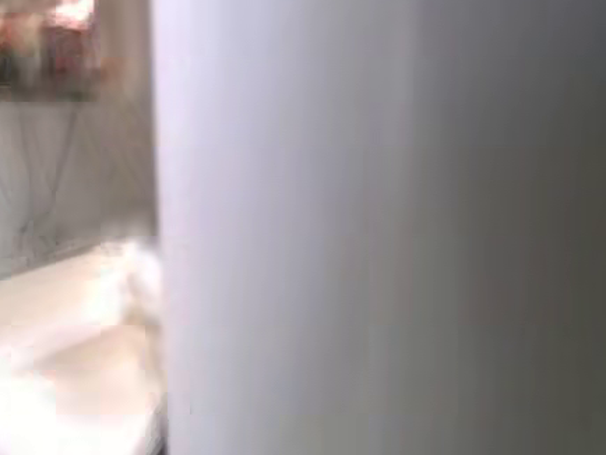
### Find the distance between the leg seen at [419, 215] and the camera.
5.0 cm

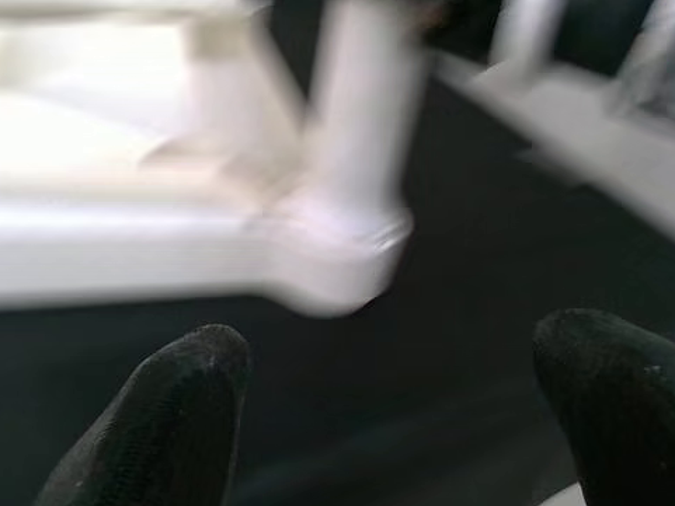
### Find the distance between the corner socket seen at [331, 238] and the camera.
28.5 cm

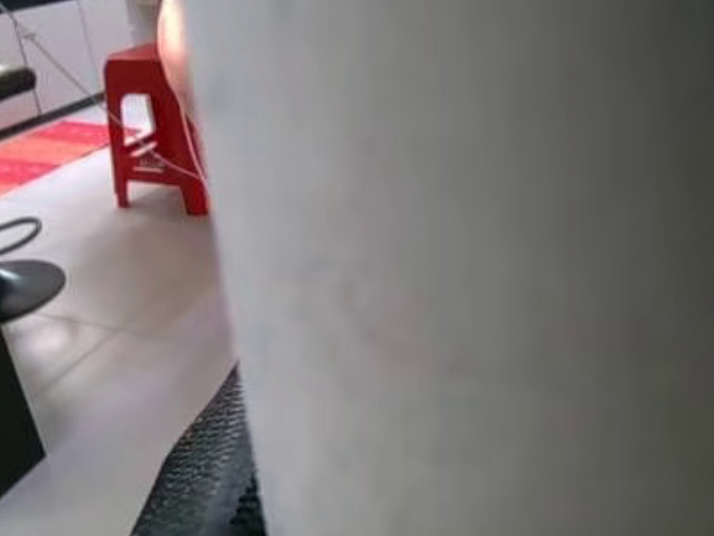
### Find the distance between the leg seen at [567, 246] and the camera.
4.7 cm

